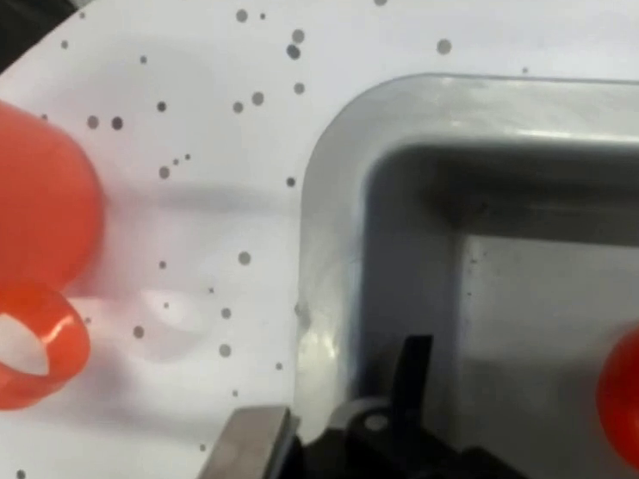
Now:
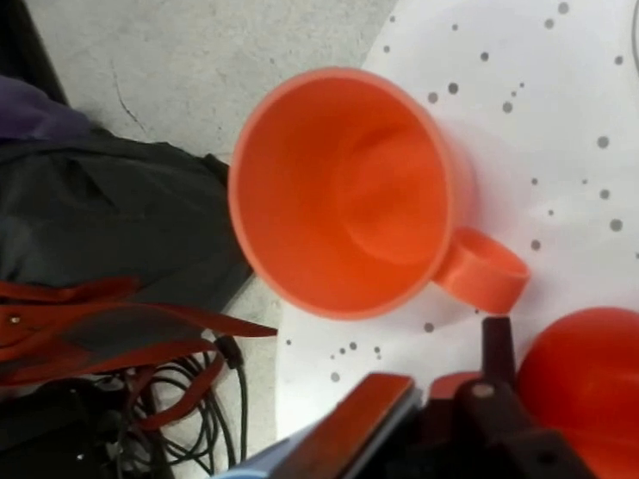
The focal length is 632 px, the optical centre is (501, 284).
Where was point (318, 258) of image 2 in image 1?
out of view
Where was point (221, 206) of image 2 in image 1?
hidden
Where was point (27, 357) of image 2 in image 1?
out of view
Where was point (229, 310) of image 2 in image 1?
hidden
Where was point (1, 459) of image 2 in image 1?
out of view
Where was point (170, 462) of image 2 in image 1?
out of view
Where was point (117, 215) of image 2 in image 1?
out of view
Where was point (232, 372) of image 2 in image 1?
hidden
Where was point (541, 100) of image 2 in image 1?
[200, 182]
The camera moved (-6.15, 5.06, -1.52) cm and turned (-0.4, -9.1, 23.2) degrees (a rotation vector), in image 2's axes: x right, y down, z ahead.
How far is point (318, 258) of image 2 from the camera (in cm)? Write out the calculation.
In image 1: out of view, so can't triangulate
Depth by eye: about 17.2 cm
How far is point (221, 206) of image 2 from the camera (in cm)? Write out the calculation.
In image 1: hidden, so can't triangulate
Depth by eye: about 76.7 cm
